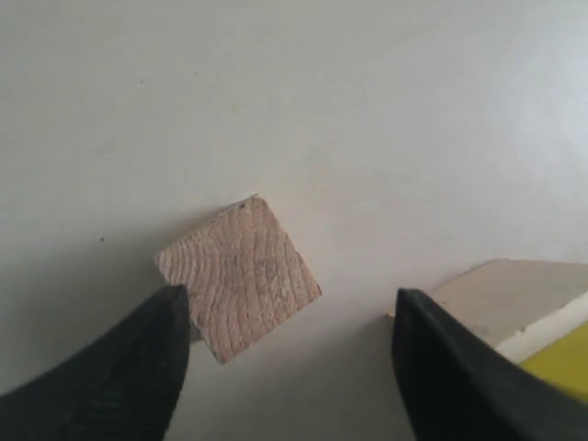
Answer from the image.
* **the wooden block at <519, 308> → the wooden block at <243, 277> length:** 11.6 centimetres
